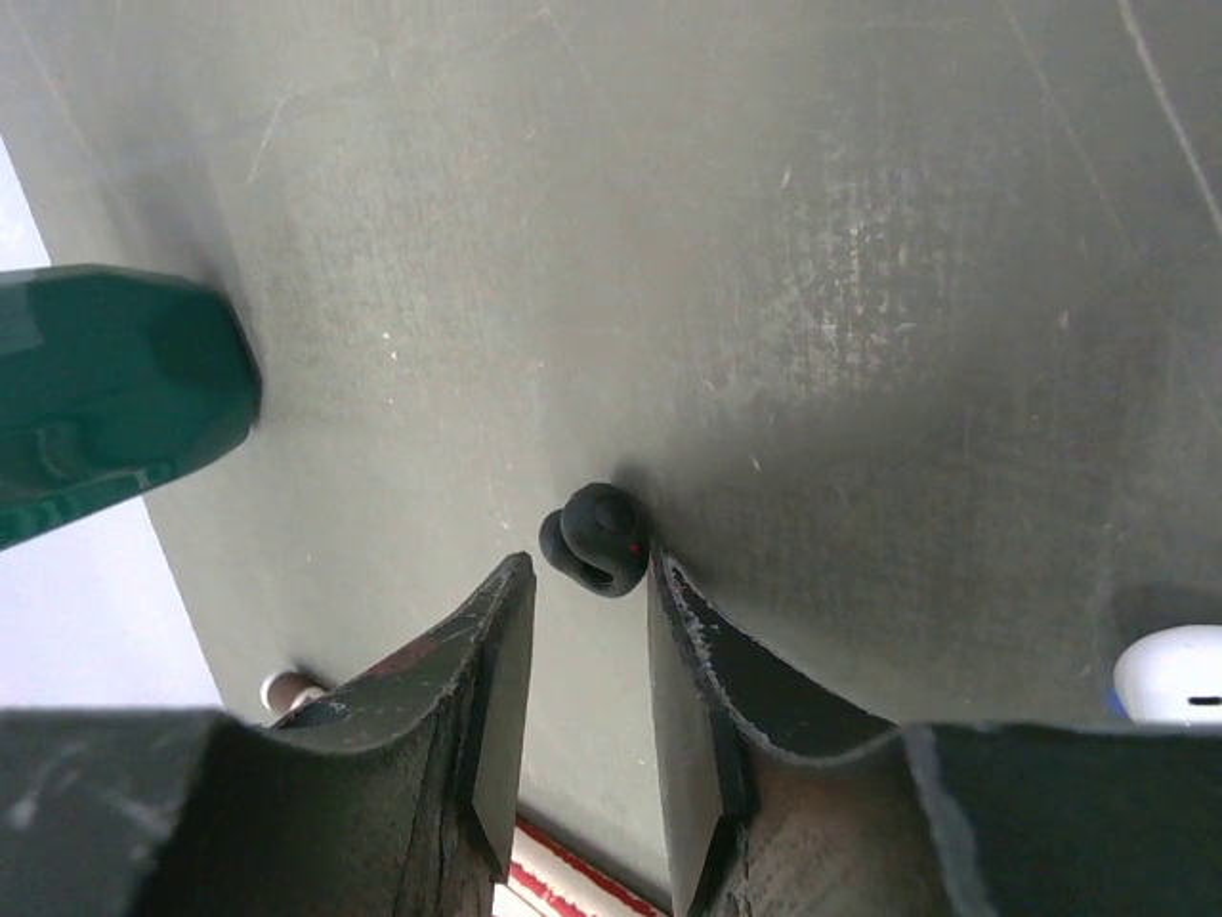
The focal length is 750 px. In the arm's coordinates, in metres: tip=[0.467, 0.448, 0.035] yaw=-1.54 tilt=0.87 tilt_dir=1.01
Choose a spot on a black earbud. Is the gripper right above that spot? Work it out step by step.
Black earbud: pixel (596, 539)
Where the gripper would land: (591, 566)
Gap right in the picture: about 0.002 m
Gap up in the picture: about 0.008 m
Picture right, in the arm's axes = (cos(yaw), sin(yaw)) = (cos(-1.54), sin(-1.54)) = (0.031, -1.000)
Picture up, in the arm's axes = (-sin(yaw), cos(yaw)) = (1.000, 0.031)
Move = gap right * picture right + gap up * picture up = 0.002 * (0.031, -1.000) + 0.008 * (1.000, 0.031) = (0.008, -0.002) m
Target = tip + move = (0.467, 0.448) + (0.008, -0.002) = (0.475, 0.446) m
Distance to move = sqrt(0.008^2 + (-0.002)^2) = 0.008 m
Lined up (within 0.02 m)? 0.008 < 0.02, so yes
